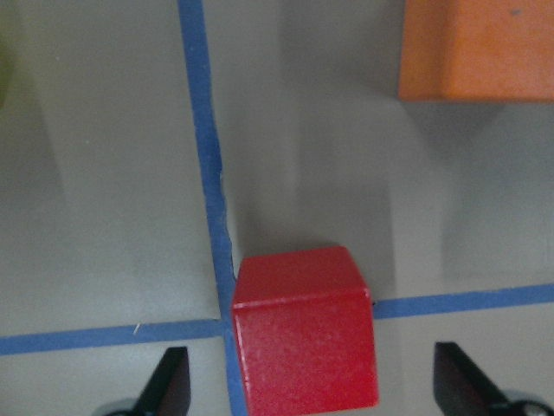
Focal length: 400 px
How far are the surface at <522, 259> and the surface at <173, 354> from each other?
16.0 cm
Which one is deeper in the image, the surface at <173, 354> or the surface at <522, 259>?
the surface at <522, 259>
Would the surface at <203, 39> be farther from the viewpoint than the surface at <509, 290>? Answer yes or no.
no
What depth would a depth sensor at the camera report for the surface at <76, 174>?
17.6 cm
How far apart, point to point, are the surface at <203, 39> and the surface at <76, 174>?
8.1 cm
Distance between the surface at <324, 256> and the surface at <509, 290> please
9.4 cm
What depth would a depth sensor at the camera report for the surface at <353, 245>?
18.5 cm
